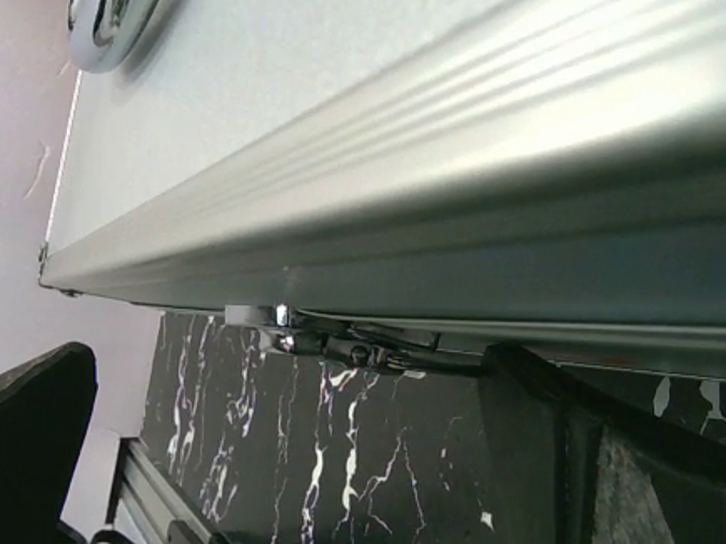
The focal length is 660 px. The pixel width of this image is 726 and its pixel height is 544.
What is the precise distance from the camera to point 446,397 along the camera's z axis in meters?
0.275

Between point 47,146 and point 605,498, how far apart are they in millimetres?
678

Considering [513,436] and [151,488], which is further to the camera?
[151,488]

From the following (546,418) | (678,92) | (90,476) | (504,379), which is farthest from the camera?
(90,476)

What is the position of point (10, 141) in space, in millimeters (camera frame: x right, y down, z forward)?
(-350, -130, 630)

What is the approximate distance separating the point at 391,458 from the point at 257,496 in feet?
0.485

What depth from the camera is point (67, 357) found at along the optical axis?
0.127 metres

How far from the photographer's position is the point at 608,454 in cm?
8.9

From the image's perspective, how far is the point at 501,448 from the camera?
0.134 m

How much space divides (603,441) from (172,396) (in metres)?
0.558

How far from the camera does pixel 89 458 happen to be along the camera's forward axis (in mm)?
689

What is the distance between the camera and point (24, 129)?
636 millimetres

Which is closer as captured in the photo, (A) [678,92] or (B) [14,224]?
(A) [678,92]

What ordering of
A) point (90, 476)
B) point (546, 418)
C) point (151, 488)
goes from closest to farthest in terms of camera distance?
point (546, 418)
point (151, 488)
point (90, 476)

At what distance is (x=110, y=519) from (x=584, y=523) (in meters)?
0.720

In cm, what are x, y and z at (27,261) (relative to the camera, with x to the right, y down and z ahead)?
(-33.9, -1.1, 64.2)

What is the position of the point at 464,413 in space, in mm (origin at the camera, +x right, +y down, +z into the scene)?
(40, 56, 263)

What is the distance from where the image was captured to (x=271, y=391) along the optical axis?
0.420 metres

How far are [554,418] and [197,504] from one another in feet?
1.469

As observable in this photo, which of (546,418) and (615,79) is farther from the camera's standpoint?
(546,418)

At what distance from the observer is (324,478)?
344mm

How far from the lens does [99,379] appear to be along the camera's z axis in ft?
2.245

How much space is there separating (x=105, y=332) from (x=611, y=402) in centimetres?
65.8
